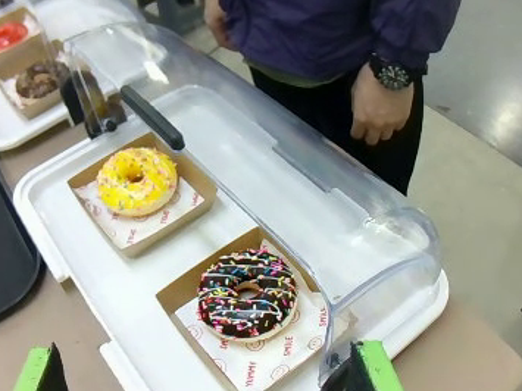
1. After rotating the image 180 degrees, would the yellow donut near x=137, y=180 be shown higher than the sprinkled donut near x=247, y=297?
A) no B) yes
A
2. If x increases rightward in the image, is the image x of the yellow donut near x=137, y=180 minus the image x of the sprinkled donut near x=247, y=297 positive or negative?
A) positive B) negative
B
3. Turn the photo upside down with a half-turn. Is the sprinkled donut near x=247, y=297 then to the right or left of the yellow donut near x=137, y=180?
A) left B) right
A
